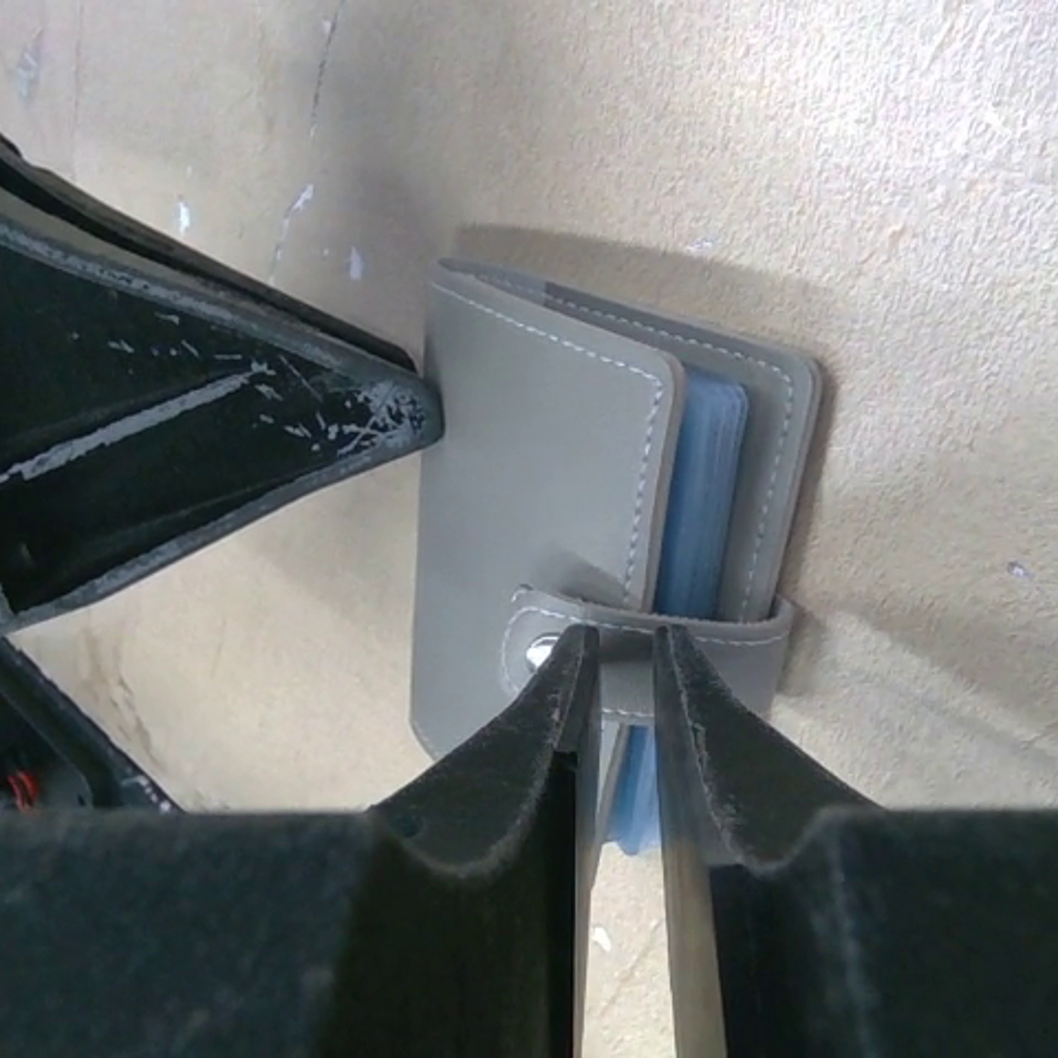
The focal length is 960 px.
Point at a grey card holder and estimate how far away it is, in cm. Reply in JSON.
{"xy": [556, 364], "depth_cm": 15.7}
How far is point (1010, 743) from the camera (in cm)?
14.8
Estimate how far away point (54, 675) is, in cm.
41.3
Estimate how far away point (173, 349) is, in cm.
15.7
